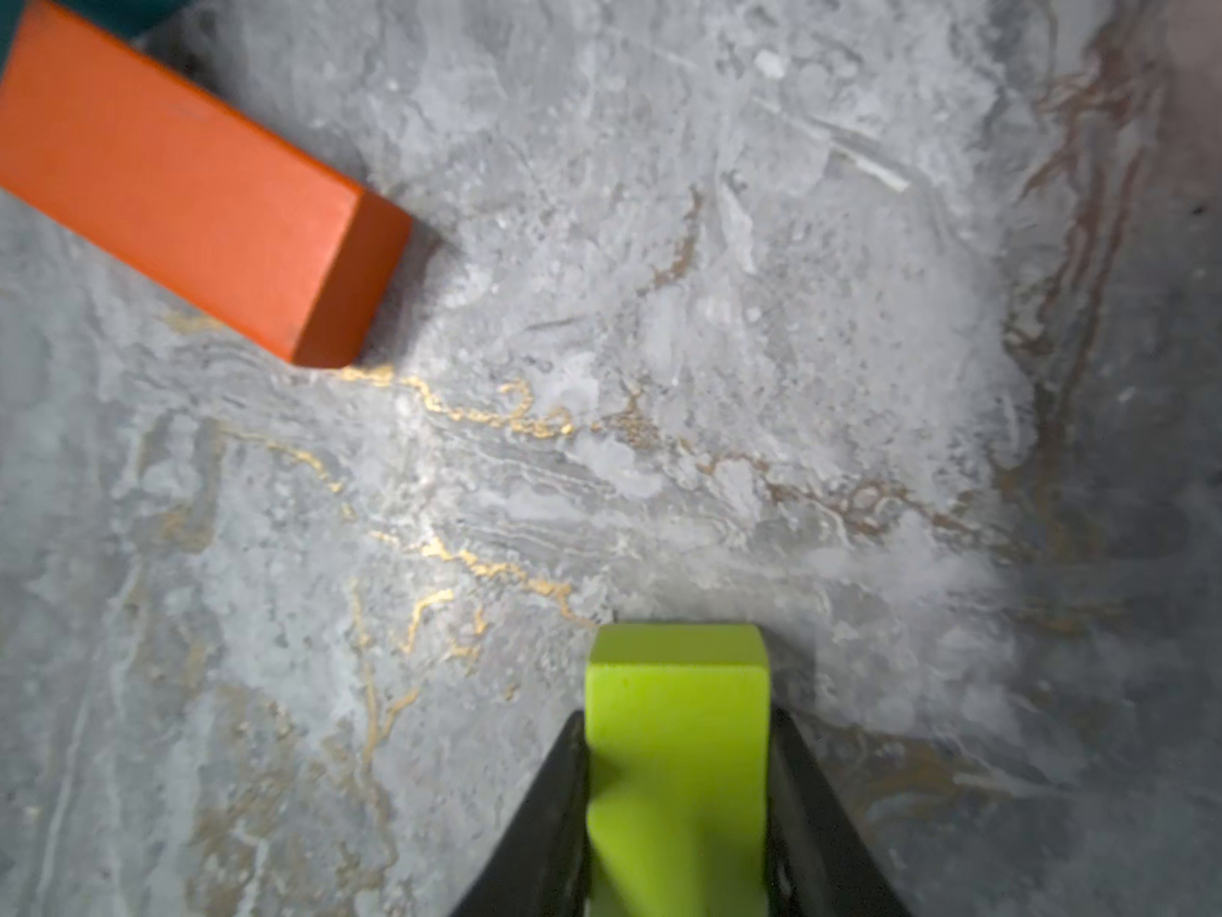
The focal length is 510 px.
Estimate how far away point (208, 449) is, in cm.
9.4
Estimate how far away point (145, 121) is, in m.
0.077
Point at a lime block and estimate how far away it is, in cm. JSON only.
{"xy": [677, 675], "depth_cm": 7.8}
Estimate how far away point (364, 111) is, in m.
0.087
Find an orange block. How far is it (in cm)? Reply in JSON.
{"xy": [185, 182], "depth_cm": 7.8}
